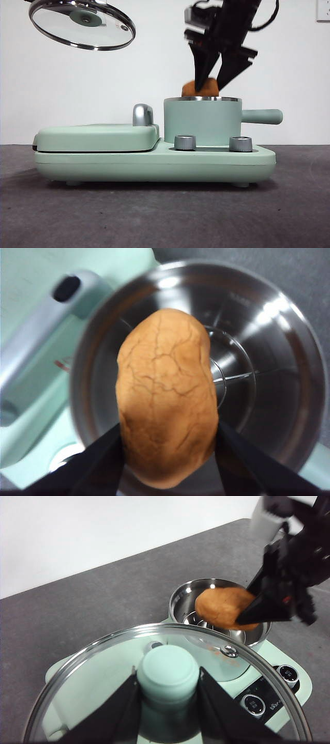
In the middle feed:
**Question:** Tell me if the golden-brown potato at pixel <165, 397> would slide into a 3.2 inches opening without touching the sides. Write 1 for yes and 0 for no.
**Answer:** 1

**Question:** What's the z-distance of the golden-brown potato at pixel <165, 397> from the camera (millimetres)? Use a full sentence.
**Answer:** The distance from the camera to the golden-brown potato at pixel <165, 397> is 99 millimetres.

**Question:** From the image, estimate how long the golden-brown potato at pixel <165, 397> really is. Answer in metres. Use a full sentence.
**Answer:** The length of the golden-brown potato at pixel <165, 397> is about 0.082 metres.

